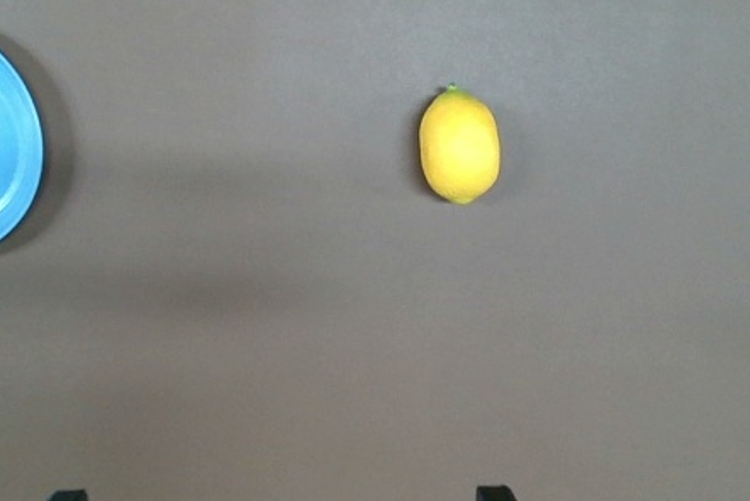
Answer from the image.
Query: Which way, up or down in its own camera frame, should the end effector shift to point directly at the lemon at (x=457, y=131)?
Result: Up
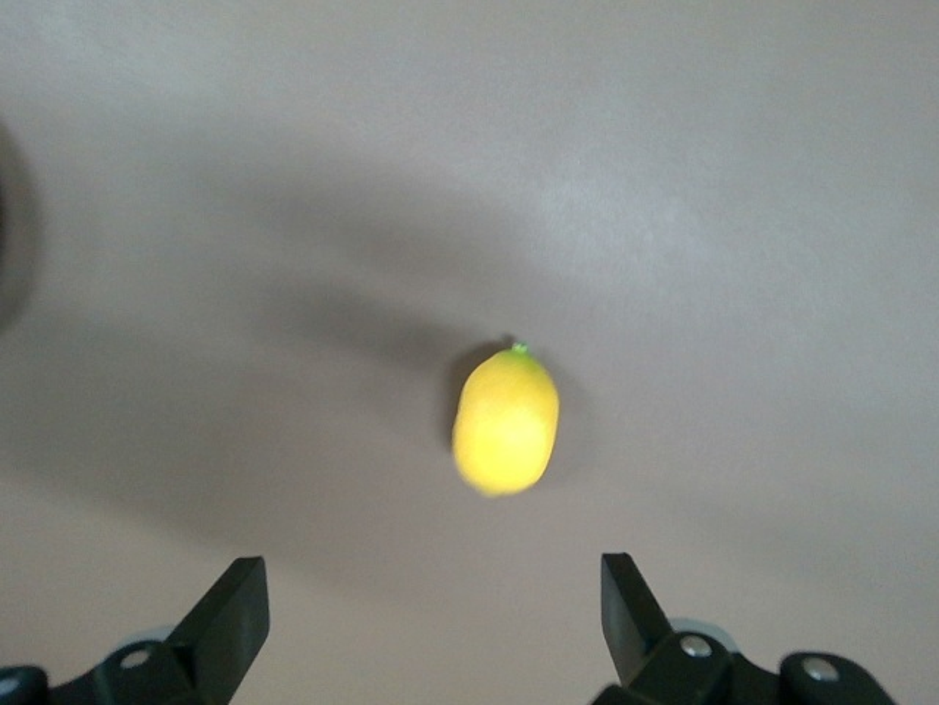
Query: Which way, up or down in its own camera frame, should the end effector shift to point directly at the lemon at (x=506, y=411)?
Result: Up
